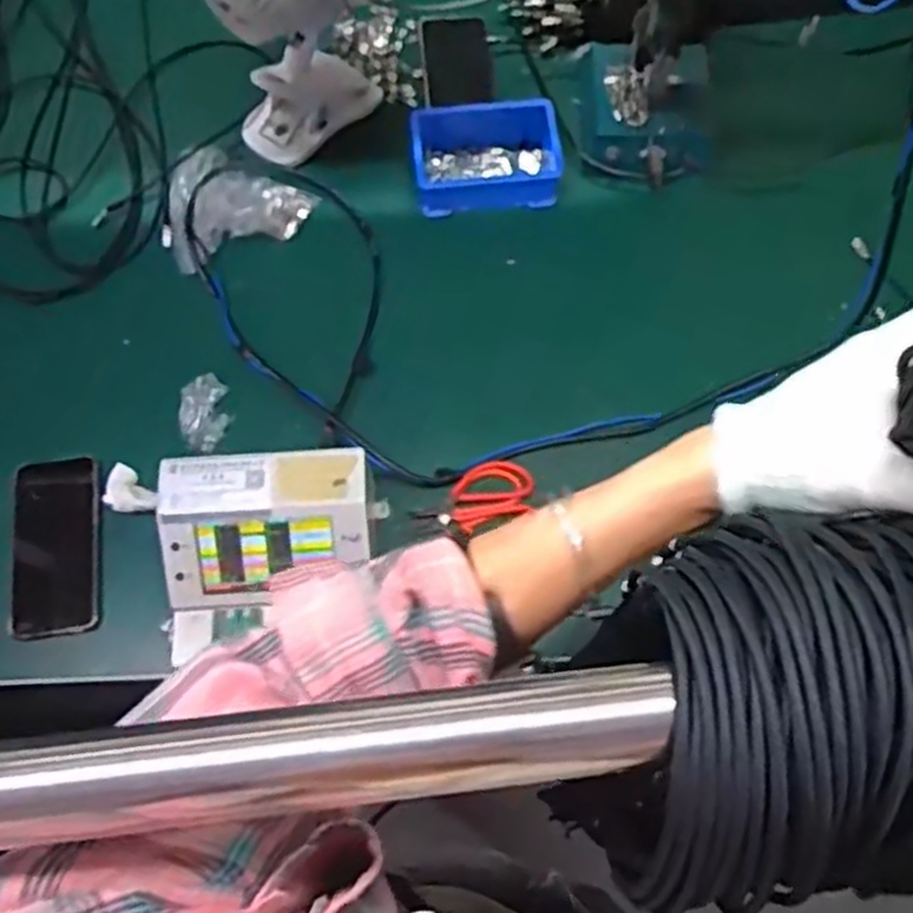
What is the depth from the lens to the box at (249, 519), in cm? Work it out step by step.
Opposite edges: (156, 526), (370, 526)
True size across the line of sight ≈ 18.2 cm
Apparent size = 370 - 156 = 214 px
Focal length ≈ 820 px
Depth = focal length · true size / apparent size = 820 · 18.2 / 214 = 69.7 cm
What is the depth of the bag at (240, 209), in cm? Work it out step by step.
Opposite edges: (168, 201), (318, 201)
True size across the line of sight ≈ 15.7 cm
Apparent size = 318 - 168 = 150 px
Depth = focal length · true size / apparent size = 820 · 15.7 / 150 = 85.8 cm
